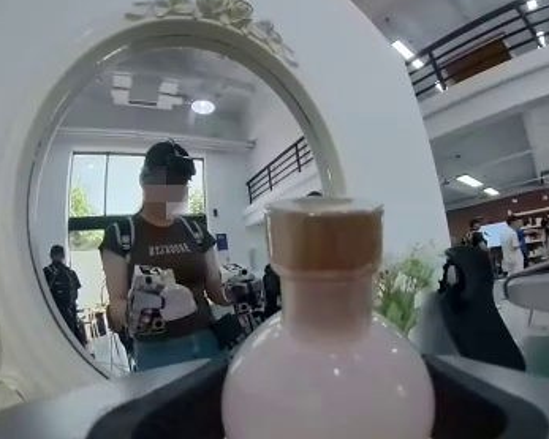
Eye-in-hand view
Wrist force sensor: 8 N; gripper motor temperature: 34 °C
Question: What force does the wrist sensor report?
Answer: 8 N

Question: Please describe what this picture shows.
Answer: A pale pink bottle with a brown stopper is held close to the camera in a bright indoor space, with a person wearing a cap and gloves reflected in an ornate cream-framed mirror behind it.

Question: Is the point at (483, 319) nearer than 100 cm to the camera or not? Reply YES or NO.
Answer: YES

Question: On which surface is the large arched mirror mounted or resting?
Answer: The mirror is against a white wall.

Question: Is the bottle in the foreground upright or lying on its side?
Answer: Upright

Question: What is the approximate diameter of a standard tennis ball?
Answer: A standard tennis ball is approximately 6.7 centimetres in diameter.

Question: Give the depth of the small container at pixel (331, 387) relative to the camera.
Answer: 6.1 cm.

